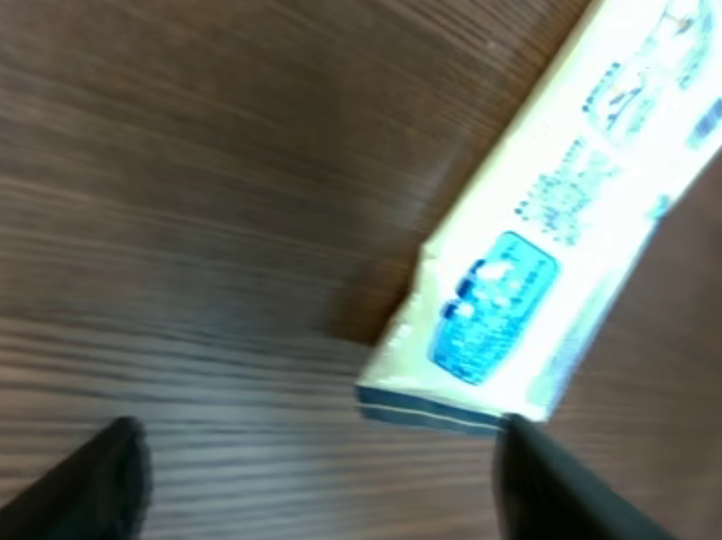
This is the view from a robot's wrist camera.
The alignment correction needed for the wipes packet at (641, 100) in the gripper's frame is 122 mm to the right and 21 mm up.
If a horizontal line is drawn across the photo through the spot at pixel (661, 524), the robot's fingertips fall above it.
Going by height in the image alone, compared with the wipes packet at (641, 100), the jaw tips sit lower.
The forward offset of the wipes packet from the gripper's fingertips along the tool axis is 154 mm.
